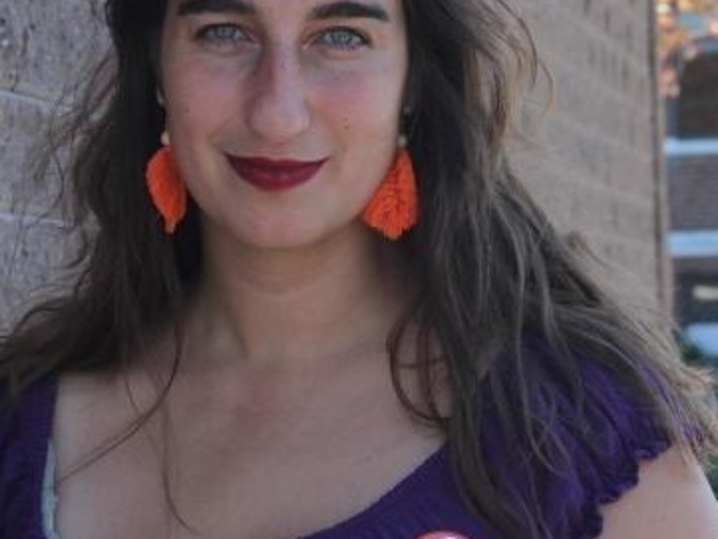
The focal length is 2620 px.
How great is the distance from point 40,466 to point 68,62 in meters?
1.35

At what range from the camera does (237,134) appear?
2305 mm

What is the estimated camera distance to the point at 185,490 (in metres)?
2.29

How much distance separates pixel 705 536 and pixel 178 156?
0.59m

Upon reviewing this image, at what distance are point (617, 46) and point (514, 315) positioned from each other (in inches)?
228

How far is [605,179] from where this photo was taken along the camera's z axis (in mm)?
7492

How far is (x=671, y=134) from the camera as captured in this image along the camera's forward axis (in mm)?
26248

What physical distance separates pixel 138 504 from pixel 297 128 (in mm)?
353

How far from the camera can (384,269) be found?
7.99 feet

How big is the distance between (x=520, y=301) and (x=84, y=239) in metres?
0.67

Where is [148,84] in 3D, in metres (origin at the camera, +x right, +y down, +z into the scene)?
(-0.20, -0.18, 2.54)

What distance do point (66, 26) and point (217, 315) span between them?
1216mm

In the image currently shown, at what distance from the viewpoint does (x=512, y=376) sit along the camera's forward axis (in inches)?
88.5

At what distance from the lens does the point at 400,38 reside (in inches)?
92.9

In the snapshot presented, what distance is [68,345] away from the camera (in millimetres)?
2485

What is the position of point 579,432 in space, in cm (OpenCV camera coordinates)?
(18, 14, 219)

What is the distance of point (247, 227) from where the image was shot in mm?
2327

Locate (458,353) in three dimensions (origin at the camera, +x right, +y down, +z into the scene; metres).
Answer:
(0.09, 0.07, 2.29)
